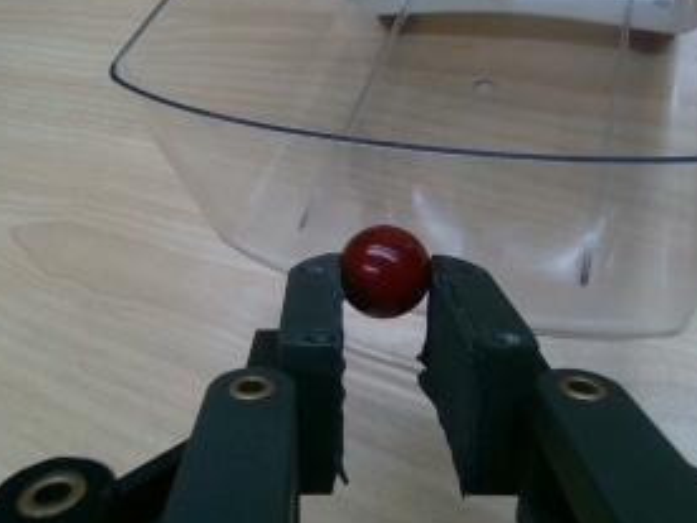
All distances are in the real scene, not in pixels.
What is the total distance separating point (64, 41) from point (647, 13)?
0.27 metres

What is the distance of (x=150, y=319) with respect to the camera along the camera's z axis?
179 millimetres

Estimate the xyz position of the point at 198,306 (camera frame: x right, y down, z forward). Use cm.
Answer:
(-4.9, 1.5, 17.8)

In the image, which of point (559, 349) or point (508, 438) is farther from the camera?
point (559, 349)

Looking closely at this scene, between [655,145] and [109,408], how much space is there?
0.19 meters

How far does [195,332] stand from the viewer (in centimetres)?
17.3

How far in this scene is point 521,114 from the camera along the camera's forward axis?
7.59 inches

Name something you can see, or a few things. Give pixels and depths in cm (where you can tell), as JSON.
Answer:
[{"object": "clear plastic tray", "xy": [693, 155]}, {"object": "small glossy red ball", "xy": [382, 269], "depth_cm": 10.1}]

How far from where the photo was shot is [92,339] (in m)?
0.18

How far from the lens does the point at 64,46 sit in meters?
0.28

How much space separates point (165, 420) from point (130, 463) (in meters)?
0.01

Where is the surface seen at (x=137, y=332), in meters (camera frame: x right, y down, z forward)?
(-0.069, 0.023, 0.178)

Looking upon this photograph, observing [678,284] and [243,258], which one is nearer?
[678,284]

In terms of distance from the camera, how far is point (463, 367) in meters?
0.08

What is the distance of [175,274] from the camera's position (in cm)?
18.7

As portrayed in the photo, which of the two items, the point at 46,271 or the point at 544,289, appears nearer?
the point at 544,289

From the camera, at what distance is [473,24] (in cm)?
22.2
